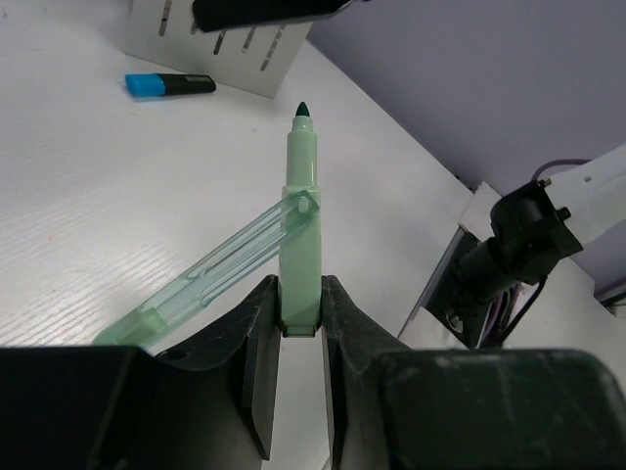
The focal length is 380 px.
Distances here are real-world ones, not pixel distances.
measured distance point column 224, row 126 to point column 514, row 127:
48.7 centimeters
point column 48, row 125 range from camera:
32.5 centimeters
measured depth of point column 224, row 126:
44.0 centimeters
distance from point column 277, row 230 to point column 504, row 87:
64.3 centimeters
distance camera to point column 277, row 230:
12.0 centimeters
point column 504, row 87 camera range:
62.0 centimeters
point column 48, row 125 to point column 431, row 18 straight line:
58.7 centimeters
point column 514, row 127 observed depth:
64.0 centimeters
